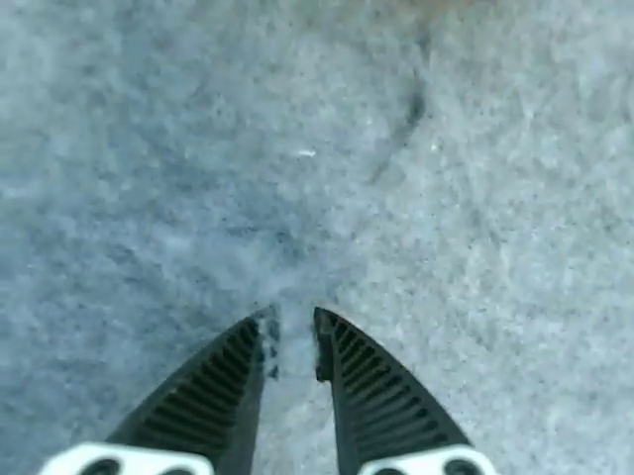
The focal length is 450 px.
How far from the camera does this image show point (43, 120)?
123 millimetres

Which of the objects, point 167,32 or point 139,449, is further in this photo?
point 167,32

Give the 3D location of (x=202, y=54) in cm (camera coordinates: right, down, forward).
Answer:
(-3.7, -5.4, 13.2)

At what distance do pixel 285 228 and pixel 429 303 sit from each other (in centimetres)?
5.0

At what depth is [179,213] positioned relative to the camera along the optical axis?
0.127 meters

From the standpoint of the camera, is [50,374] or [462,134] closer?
[50,374]

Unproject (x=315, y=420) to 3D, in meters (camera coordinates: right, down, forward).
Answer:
(-0.004, 0.053, 0.130)

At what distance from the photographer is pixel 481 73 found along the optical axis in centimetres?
14.6

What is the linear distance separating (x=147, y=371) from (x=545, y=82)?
0.503ft

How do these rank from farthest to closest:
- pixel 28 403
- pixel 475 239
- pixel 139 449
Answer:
pixel 475 239 → pixel 28 403 → pixel 139 449

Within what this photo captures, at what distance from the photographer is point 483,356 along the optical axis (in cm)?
14.0

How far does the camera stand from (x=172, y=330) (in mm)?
125

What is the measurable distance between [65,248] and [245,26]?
0.082 meters

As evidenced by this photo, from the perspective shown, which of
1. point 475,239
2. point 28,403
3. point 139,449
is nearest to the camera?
point 139,449

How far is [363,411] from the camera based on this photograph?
9.1 cm

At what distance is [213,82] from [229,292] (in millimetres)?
62

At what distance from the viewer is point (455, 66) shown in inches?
5.70

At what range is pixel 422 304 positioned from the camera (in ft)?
0.452

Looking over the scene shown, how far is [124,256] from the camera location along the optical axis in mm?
124

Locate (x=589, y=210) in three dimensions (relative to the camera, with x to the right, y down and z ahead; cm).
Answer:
(8.7, -0.9, 14.9)

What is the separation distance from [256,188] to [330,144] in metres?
0.026

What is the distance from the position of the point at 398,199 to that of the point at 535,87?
61 mm

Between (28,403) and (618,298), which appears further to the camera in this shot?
(618,298)
